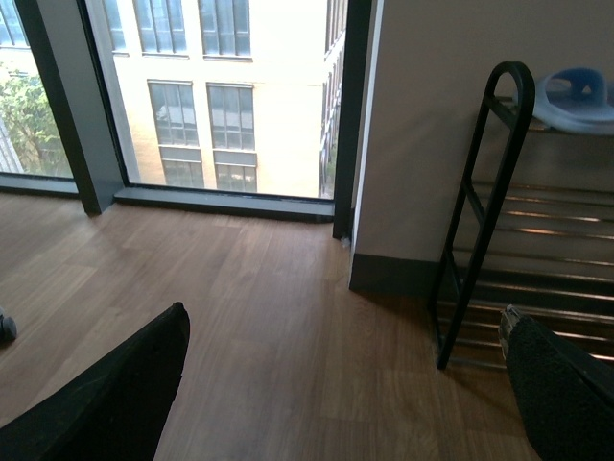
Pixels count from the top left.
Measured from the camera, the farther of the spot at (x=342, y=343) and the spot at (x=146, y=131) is the spot at (x=146, y=131).
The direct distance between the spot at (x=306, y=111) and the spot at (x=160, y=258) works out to fifty-seven centimetres.
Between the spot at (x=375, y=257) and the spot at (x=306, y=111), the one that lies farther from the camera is the spot at (x=306, y=111).
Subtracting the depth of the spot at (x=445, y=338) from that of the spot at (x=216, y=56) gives thirty-nine centimetres.
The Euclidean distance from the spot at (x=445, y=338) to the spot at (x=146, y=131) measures one hundred eight centimetres.
